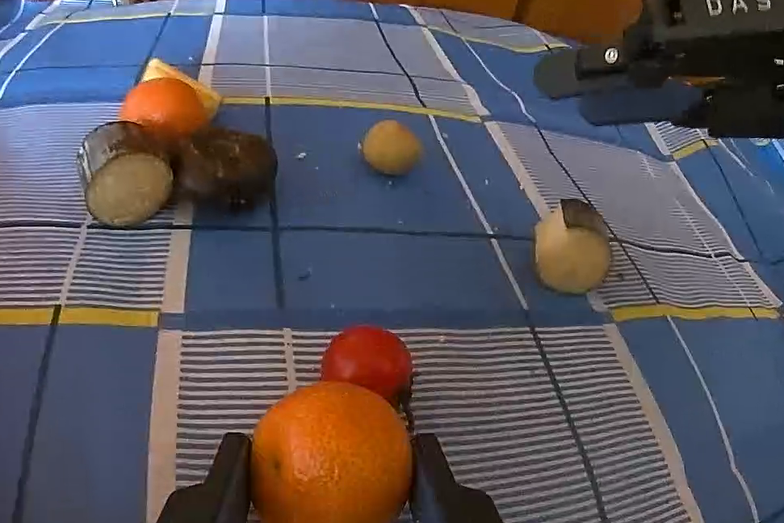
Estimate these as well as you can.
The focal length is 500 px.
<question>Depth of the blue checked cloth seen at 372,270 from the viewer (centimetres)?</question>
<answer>Around 19cm.</answer>
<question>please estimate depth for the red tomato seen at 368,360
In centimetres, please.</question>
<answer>Around 13cm.</answer>
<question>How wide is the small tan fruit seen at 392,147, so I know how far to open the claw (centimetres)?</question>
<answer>Around 3cm.</answer>
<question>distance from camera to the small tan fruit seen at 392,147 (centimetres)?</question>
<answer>Around 22cm.</answer>
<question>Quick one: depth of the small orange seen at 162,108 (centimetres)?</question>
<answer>Around 19cm.</answer>
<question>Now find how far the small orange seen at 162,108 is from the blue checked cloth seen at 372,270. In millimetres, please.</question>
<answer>Around 112mm.</answer>
